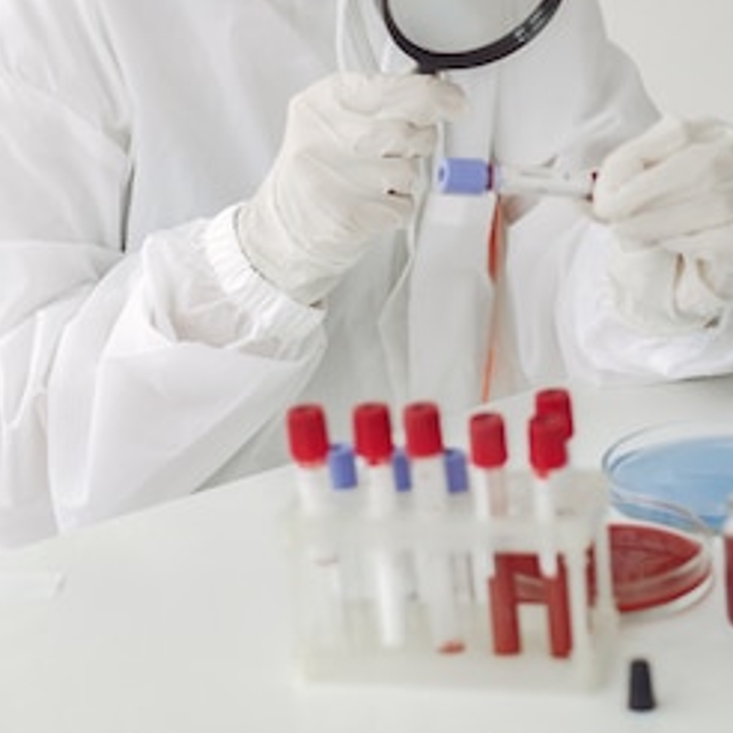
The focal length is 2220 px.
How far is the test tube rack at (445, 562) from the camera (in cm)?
118.0
